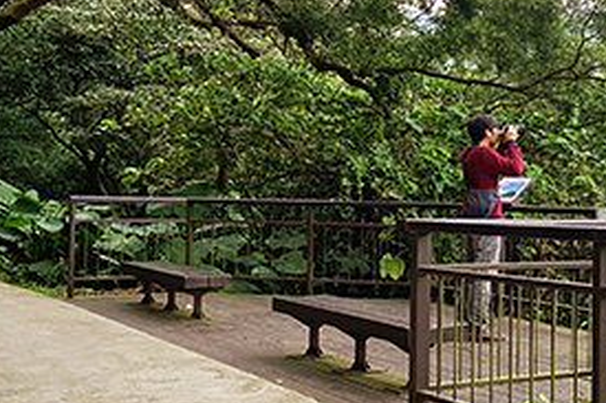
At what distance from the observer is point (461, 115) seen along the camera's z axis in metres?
10.5

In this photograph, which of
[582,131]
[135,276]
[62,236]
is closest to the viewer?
[135,276]

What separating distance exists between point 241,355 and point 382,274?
3.23 metres

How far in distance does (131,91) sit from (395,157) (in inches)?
254

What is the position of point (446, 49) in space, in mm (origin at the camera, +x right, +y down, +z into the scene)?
(1809, -1918, 10172)

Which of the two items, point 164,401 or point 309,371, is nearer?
point 164,401

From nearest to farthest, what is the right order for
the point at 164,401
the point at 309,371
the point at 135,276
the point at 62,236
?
the point at 164,401 < the point at 309,371 < the point at 135,276 < the point at 62,236

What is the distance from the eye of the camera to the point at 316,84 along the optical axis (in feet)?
35.8

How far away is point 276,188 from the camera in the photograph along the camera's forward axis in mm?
11638

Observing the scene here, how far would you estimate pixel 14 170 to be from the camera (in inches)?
751

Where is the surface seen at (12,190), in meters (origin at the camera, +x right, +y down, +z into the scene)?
(-4.49, -0.19, 13.47)

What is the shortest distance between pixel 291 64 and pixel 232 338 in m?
4.98

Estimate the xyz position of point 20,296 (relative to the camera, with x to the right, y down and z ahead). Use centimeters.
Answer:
(-299, 100, 930)

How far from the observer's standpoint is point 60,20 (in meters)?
15.9

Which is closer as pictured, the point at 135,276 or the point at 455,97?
the point at 135,276

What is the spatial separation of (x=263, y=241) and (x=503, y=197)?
5.58 meters

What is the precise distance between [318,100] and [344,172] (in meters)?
1.14

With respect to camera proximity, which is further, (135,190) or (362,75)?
(135,190)

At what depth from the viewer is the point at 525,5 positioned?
9.94m

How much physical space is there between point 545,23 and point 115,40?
887 cm

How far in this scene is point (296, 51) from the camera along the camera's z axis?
11772mm

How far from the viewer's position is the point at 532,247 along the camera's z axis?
8.70 metres

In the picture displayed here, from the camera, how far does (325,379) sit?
5.54 metres
